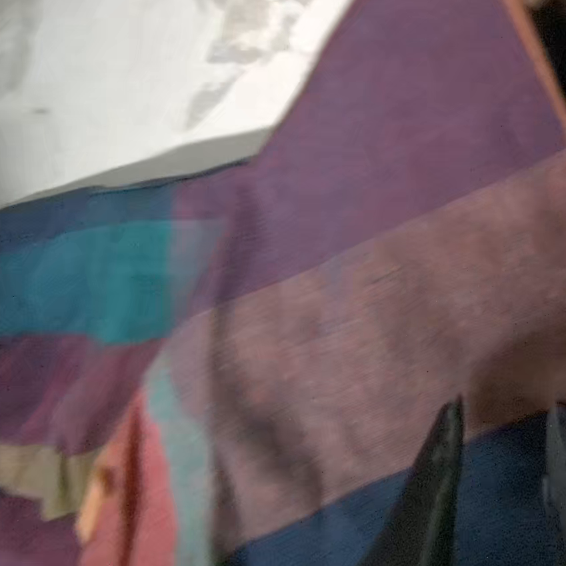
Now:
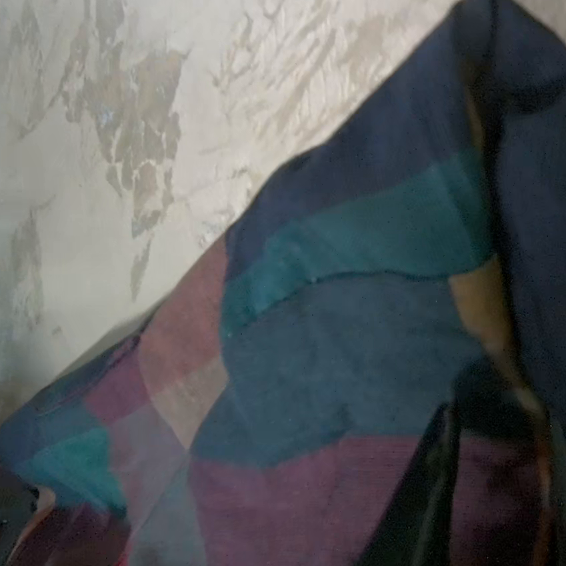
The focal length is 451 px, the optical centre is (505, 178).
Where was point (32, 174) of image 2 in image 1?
out of view
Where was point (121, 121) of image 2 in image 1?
out of view
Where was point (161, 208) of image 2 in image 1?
[266, 49]
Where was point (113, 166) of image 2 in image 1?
out of view
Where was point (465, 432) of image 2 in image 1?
moved
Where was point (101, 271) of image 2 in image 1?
[141, 77]
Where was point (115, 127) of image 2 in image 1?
out of view
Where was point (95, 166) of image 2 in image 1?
out of view
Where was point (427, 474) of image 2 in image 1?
on the gripper
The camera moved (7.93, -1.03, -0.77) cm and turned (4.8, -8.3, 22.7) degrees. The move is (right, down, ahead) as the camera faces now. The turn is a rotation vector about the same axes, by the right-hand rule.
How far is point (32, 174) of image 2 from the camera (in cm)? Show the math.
In image 1: out of view, so can't triangulate
Depth ≈ 32.0 cm
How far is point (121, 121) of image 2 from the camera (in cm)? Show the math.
In image 1: out of view, so can't triangulate
Depth ≈ 23.3 cm
